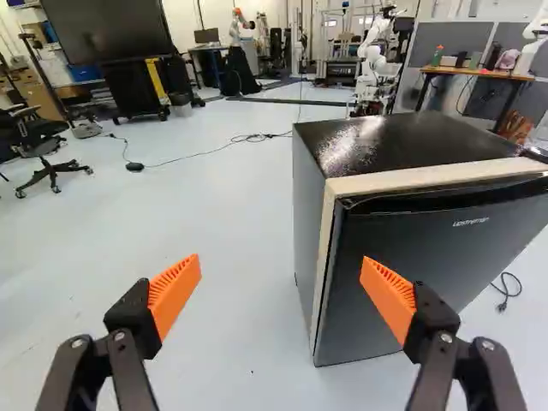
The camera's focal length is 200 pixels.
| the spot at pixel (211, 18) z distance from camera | 5.837 meters |
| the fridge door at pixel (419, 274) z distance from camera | 0.447 meters |
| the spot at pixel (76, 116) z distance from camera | 3.880 meters |
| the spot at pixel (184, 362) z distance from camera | 0.835 meters |
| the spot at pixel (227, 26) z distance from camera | 6.177 meters |
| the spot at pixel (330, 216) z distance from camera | 0.372 meters |
